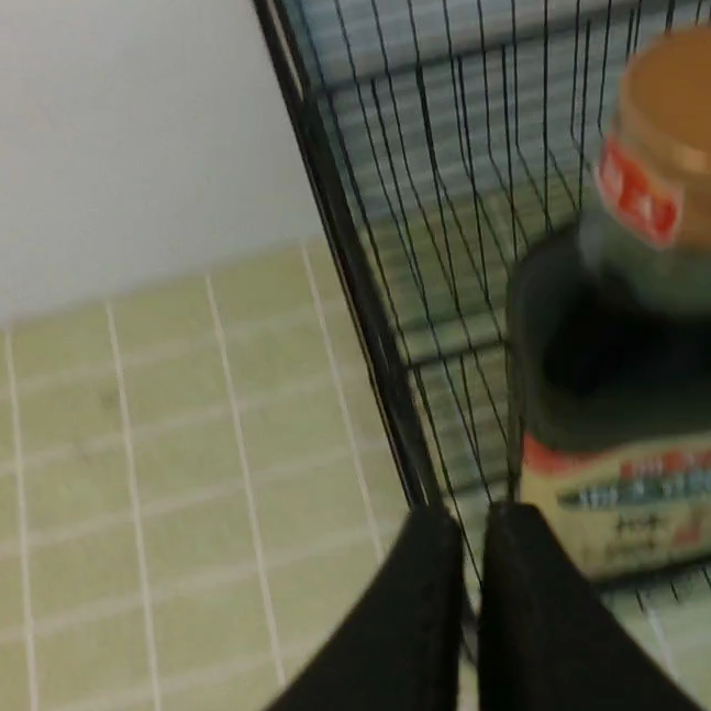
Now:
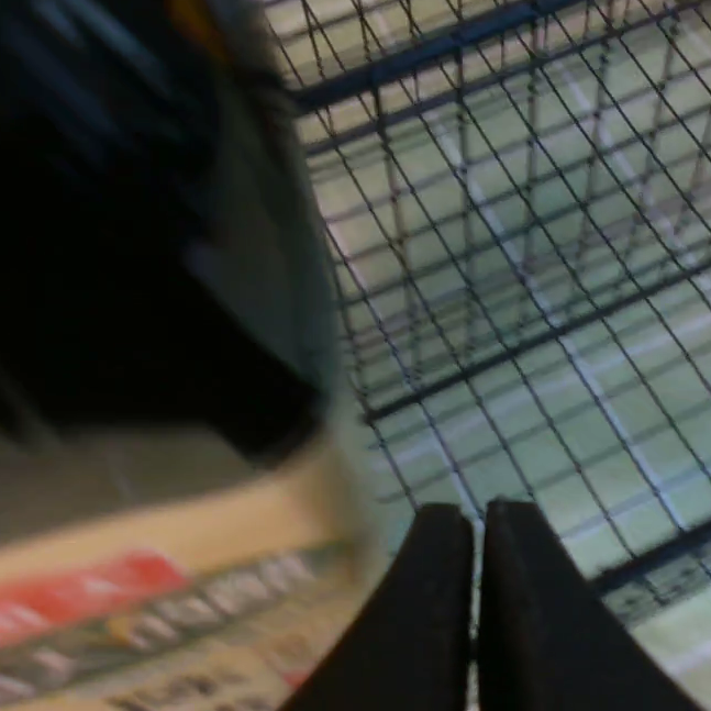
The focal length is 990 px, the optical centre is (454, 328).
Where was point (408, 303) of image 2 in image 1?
hidden
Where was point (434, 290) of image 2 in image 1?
out of view
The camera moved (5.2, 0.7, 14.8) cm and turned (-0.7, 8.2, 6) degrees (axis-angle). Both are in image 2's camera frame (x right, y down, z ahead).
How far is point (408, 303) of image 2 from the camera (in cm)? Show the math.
In image 1: hidden, so can't triangulate
Depth: about 30.0 cm
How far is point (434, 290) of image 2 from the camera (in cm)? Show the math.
In image 1: out of view, so can't triangulate
Depth: about 30.3 cm
